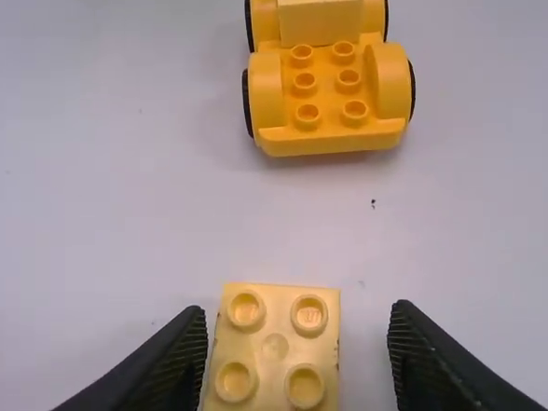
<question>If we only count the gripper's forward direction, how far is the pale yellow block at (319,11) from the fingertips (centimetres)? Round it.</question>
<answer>About 8 cm, forward only.</answer>
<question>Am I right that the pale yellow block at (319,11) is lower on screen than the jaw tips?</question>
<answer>No.</answer>
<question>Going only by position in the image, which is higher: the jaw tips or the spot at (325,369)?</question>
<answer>The jaw tips are higher in the image.</answer>
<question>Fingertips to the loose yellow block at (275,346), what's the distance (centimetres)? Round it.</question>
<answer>1 cm in a straight line.</answer>
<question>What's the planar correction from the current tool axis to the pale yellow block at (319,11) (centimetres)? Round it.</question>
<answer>The gripper should go 1 cm right and 7 cm up.</answer>
